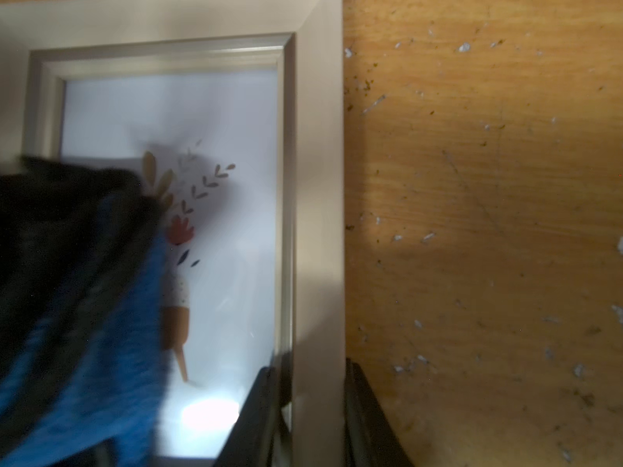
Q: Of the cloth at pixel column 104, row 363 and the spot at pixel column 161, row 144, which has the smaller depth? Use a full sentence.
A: Of the spot at pixel column 161, row 144 and the cloth at pixel column 104, row 363, the one nearer the lens is the cloth at pixel column 104, row 363.
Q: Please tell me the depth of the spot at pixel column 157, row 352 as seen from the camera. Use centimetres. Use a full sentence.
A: The camera sees the spot at pixel column 157, row 352 at a depth of 9.9 cm.
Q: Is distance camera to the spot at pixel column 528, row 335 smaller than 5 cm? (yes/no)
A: No.
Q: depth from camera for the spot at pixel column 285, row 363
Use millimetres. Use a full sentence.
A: In this image, the depth of the spot at pixel column 285, row 363 is roughly 93 mm.
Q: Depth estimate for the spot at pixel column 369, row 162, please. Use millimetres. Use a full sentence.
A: The distance from the camera to the spot at pixel column 369, row 162 is 110 mm.
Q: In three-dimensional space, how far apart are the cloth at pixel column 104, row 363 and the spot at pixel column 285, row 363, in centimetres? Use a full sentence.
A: distance from the cloth at pixel column 104, row 363 to the spot at pixel column 285, row 363 is roughly 6.2 cm
